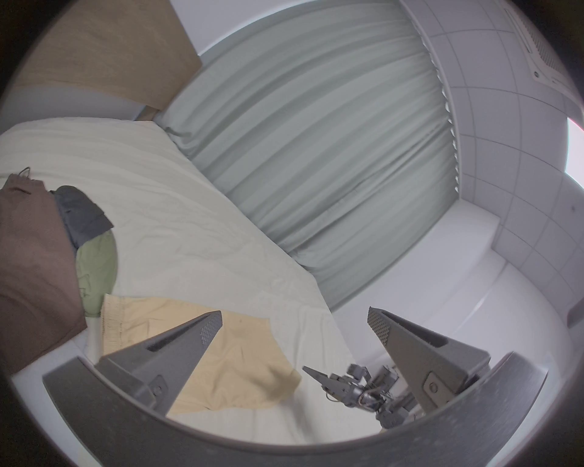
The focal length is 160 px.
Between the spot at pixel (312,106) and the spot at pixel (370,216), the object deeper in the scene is the spot at pixel (370,216).
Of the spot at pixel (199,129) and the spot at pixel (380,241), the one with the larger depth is the spot at pixel (380,241).
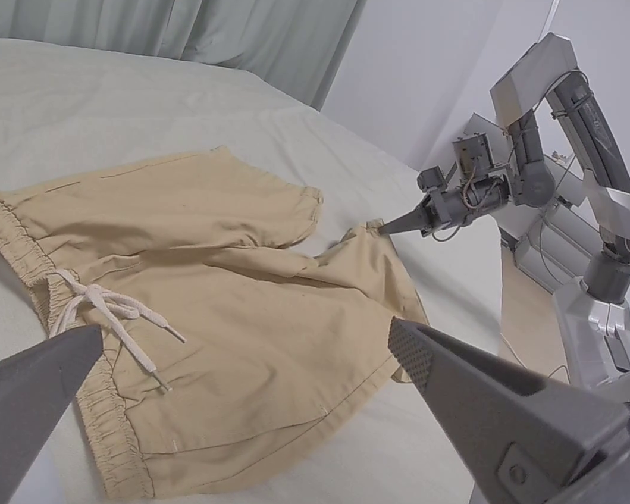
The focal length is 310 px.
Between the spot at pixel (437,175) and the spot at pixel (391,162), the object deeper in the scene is the spot at pixel (391,162).
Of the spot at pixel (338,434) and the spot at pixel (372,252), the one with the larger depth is the spot at pixel (372,252).
